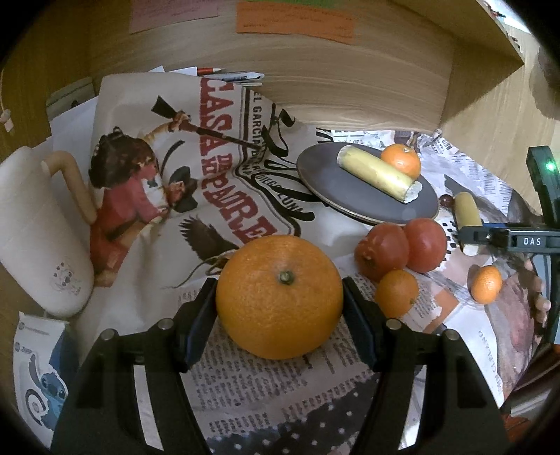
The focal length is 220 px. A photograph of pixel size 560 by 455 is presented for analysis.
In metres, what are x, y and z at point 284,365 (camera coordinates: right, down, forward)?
(0.002, 0.080, 0.103)

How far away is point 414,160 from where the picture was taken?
0.790 feet

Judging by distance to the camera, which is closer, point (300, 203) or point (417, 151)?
point (300, 203)

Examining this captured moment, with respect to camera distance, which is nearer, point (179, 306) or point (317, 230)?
point (179, 306)

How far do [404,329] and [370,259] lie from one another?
0.275ft

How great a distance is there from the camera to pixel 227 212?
8.30 inches

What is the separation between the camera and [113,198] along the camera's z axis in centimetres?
17.7

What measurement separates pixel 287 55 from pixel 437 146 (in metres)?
0.45

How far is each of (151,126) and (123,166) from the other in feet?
0.17

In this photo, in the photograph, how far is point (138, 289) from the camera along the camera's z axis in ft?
0.42

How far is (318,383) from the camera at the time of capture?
0.10 m

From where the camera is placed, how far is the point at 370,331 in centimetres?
7.0

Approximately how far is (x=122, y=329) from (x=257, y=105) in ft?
0.86

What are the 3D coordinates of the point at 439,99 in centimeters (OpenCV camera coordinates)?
(41.4, -32.6, 36.9)

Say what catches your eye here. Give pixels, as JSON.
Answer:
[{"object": "cream jug", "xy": [39, 228]}]

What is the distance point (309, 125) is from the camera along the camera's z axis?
365 mm

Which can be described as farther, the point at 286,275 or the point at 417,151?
the point at 417,151

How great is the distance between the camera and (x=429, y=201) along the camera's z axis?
228mm
